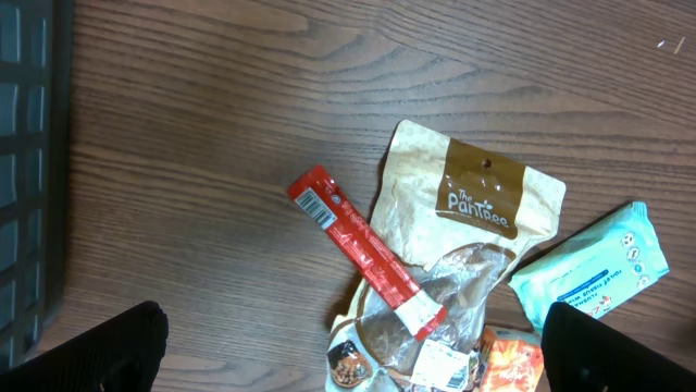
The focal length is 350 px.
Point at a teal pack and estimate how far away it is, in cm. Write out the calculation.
Pixel: (607, 262)
Opposite edges: (525, 313), (655, 235)
Size in pixels = sqrt((655 - 525)^2 + (313 - 235)^2) = 152 px
Actual size: about 12.7 cm
Depth = focal length * actual size / size in pixels = 350 * 12.7 / 152 = 29.2 cm
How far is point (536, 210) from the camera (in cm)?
28.1
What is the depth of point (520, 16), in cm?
26.1
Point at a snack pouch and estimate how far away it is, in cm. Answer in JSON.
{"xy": [468, 207], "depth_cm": 26.5}
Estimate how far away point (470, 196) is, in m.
0.27
